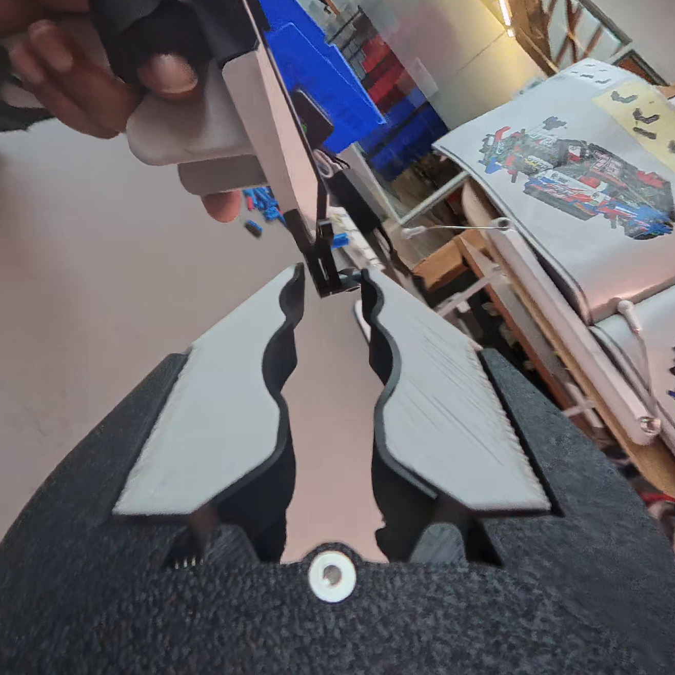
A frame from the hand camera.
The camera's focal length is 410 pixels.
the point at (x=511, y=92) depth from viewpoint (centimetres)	380.6
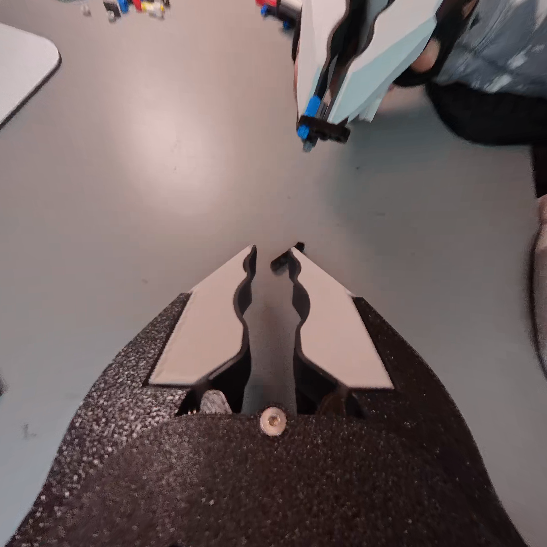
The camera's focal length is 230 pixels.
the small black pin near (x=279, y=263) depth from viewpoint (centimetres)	17.9
